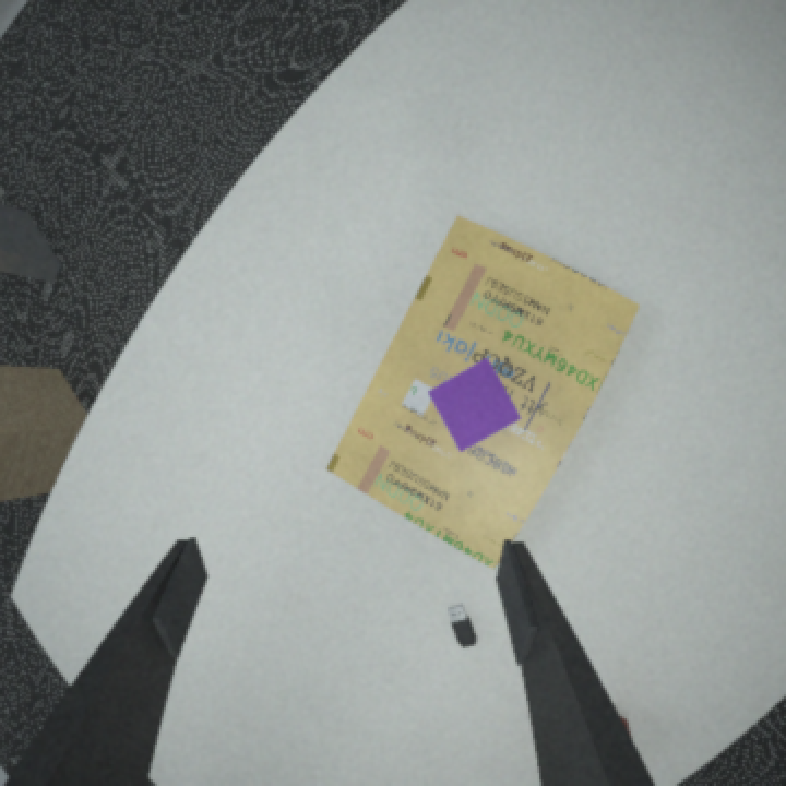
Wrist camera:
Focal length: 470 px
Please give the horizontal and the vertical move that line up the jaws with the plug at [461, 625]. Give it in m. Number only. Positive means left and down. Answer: -0.074, +0.204
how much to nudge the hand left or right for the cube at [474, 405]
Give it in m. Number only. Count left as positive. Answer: -0.066
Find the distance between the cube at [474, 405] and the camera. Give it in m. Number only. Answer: 0.275
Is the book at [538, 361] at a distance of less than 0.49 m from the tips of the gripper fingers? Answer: yes
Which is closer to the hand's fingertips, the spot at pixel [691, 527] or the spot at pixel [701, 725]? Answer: spot at pixel [691, 527]
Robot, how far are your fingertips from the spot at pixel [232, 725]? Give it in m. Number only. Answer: 0.445
